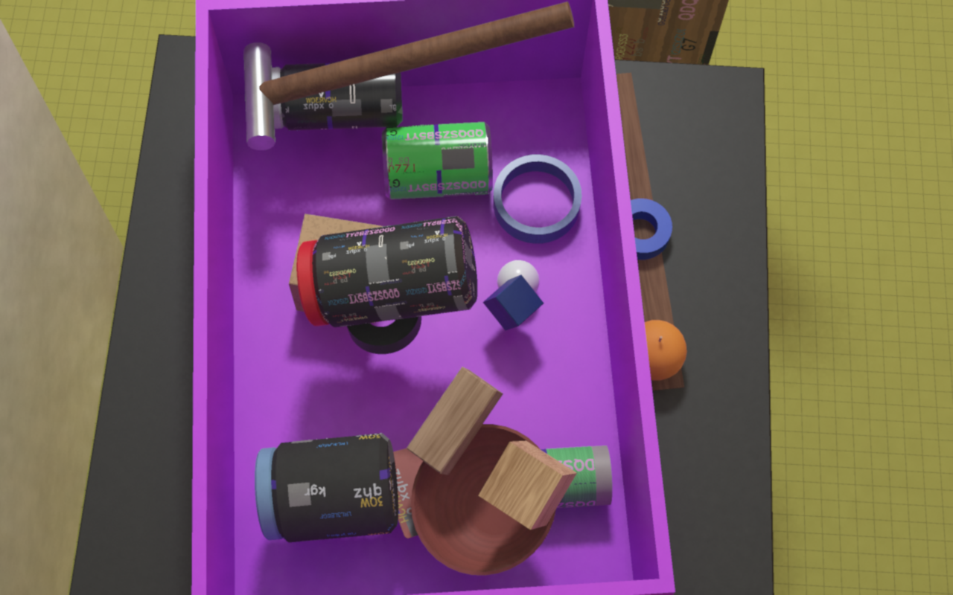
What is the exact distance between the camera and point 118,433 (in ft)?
4.670

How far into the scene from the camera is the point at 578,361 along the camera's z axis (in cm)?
145.4

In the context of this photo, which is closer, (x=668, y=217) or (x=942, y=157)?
(x=668, y=217)

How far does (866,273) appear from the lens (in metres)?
2.189

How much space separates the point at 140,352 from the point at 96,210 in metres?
0.634

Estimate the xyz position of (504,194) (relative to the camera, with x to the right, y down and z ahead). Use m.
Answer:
(0.029, -0.108, 1.521)

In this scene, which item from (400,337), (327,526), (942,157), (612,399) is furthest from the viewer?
(942,157)

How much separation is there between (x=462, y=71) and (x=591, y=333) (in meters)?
0.318

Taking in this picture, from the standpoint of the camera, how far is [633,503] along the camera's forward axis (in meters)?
1.339

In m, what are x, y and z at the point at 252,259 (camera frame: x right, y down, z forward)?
(-0.231, -0.039, 1.490)

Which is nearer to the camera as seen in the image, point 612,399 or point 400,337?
point 400,337

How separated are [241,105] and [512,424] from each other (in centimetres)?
45.7

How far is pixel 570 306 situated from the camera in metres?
1.475

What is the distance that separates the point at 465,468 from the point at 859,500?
912 mm

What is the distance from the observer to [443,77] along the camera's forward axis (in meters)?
1.555

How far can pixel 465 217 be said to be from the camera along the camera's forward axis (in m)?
1.510

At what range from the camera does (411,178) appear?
146.0 centimetres
